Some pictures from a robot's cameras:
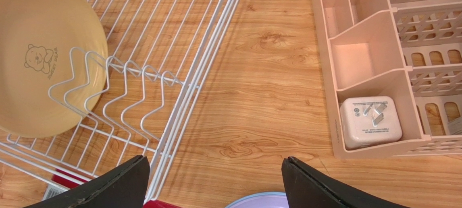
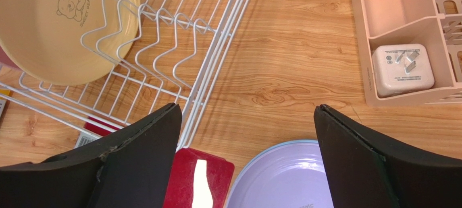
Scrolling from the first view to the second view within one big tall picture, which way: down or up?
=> down
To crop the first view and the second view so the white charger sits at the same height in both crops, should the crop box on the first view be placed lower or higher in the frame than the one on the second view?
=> lower
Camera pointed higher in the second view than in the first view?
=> no
